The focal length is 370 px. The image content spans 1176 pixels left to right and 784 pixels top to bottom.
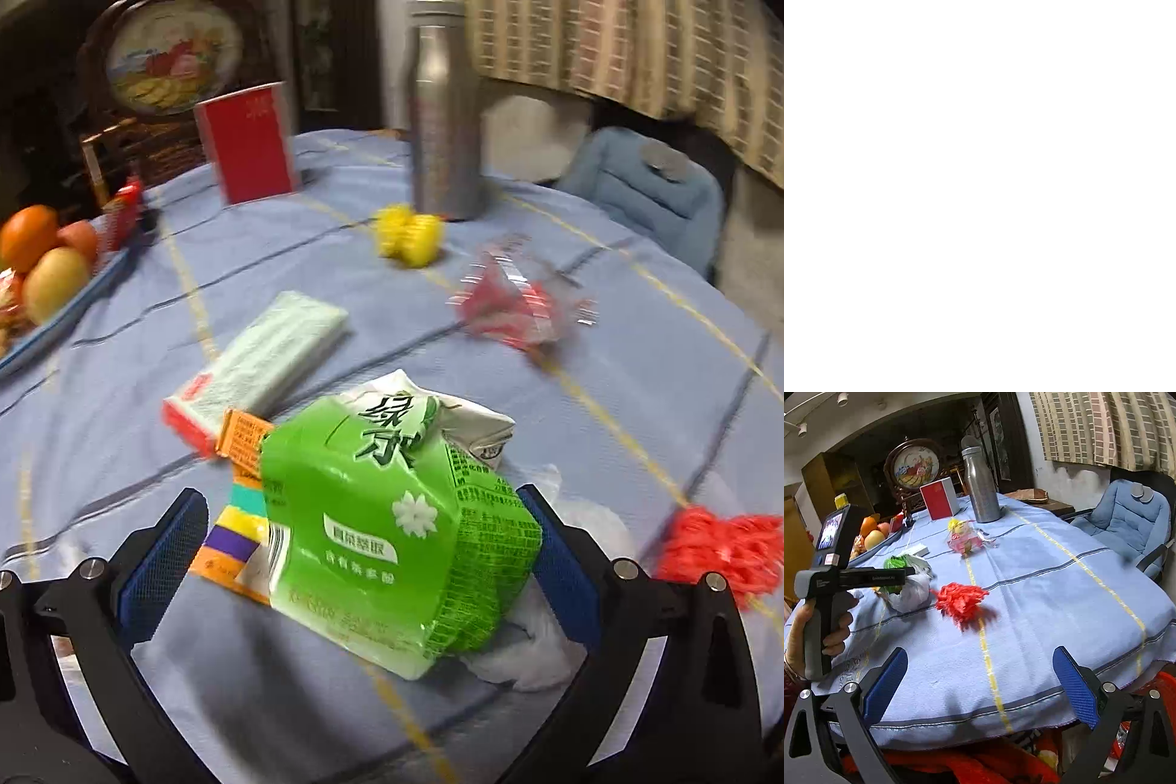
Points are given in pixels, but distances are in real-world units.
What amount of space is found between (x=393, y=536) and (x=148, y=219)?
1.659ft

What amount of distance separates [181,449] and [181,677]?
0.372 feet

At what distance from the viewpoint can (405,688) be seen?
3.95 inches

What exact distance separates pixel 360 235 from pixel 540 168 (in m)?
1.054

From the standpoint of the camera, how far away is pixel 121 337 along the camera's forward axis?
0.754 feet

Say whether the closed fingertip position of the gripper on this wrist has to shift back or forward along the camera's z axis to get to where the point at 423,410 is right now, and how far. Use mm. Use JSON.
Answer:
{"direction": "back", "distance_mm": 24}

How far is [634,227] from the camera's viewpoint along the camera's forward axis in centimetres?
74.6

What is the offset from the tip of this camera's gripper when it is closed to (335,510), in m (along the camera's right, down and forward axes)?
(-0.003, -0.002, -0.040)

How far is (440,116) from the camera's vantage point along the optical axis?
24.0 centimetres

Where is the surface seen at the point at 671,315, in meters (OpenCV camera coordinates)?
(0.210, -0.055, 0.215)

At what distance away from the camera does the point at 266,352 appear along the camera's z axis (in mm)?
181

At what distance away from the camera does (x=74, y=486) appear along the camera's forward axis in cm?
14.7

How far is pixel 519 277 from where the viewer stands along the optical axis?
170mm

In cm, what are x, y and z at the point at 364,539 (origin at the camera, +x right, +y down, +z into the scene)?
(-0.7, 3.7, 8.9)

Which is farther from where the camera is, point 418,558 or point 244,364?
point 244,364

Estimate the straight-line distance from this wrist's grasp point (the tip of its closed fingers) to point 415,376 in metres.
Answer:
0.079

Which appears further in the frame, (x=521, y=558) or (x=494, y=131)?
(x=494, y=131)

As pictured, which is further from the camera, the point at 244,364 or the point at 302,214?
the point at 302,214

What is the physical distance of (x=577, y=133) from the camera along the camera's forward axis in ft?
2.629

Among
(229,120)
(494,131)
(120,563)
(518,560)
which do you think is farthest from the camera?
(494,131)

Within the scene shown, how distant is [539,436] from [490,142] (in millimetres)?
1334

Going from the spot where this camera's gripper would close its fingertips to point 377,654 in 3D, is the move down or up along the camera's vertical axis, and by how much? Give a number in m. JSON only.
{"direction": "down", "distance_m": 0.046}

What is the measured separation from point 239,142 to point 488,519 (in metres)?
0.437

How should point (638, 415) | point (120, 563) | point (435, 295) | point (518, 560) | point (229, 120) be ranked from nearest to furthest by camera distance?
point (120, 563) → point (518, 560) → point (638, 415) → point (435, 295) → point (229, 120)

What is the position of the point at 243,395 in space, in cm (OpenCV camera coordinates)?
(-7.0, 0.2, 16.7)

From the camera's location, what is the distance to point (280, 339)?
18.6 cm

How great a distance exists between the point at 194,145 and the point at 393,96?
4.613 ft
